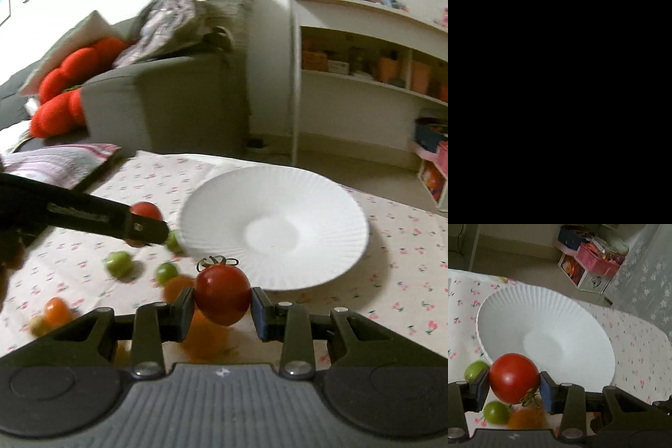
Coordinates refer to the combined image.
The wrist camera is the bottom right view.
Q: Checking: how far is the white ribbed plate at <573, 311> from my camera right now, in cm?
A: 35.3 cm or so.
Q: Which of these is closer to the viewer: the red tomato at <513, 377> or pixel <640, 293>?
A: The red tomato at <513, 377>, I think.
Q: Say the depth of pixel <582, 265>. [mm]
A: About 1219 mm from the camera.
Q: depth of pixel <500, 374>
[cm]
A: Maybe 13.1 cm.
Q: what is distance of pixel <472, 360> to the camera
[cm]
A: It's roughly 23.6 cm from the lens.
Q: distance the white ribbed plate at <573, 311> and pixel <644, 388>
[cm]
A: They're about 20.6 cm apart.
